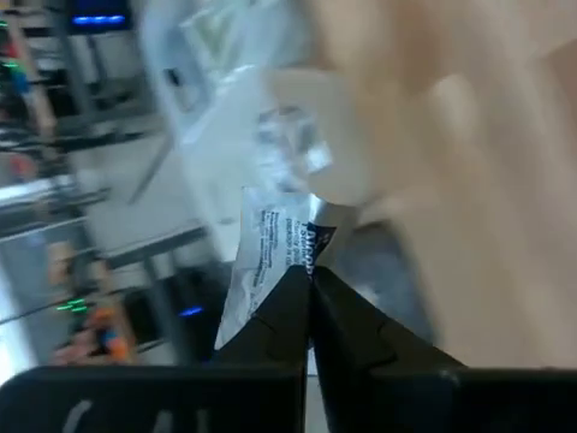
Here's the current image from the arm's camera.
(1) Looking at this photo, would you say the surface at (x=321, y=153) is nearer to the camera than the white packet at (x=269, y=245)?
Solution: Nope.
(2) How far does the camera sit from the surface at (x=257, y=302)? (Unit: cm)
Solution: 11 centimetres.
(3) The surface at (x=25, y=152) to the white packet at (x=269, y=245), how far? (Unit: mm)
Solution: 4100 millimetres.
